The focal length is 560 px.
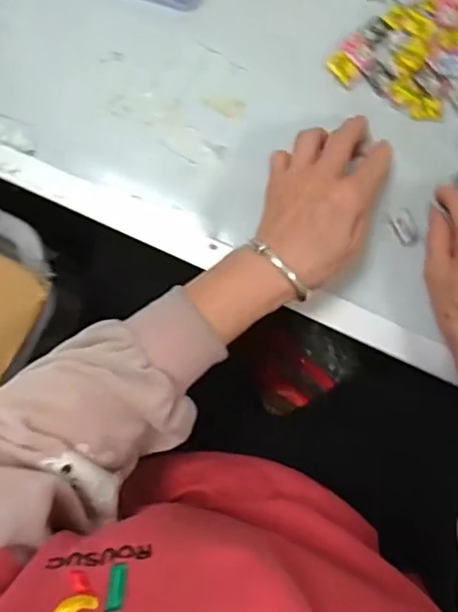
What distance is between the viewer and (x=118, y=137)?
0.458 metres

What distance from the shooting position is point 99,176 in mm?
457

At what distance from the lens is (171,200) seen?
45.7 centimetres

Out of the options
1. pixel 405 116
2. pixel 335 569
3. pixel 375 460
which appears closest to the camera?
pixel 335 569

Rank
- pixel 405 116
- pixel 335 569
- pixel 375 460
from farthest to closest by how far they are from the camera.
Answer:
pixel 375 460, pixel 405 116, pixel 335 569

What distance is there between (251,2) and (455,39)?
0.172 m

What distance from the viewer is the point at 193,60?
0.455 metres

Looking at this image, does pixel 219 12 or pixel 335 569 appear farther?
pixel 219 12

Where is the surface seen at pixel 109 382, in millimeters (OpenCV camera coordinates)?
(-68, 43, 337)

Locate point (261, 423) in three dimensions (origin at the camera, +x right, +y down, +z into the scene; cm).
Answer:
(4.7, 15.7, 77.4)

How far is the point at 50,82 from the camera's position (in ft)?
1.528

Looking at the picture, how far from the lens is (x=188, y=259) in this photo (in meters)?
0.450

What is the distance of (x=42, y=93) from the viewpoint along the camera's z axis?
1.531 feet

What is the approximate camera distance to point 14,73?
46.9 cm

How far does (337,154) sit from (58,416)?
10.00 inches

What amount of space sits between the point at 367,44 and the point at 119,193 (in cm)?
23.6

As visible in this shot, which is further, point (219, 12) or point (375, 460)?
point (375, 460)

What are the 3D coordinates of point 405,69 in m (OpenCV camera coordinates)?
(0.144, -0.194, 0.440)

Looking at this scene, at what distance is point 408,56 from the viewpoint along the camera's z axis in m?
0.439

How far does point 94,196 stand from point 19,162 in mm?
66

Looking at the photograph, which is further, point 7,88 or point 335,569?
point 7,88

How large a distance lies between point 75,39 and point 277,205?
9.08 inches

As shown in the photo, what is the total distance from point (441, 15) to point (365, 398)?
0.442 meters
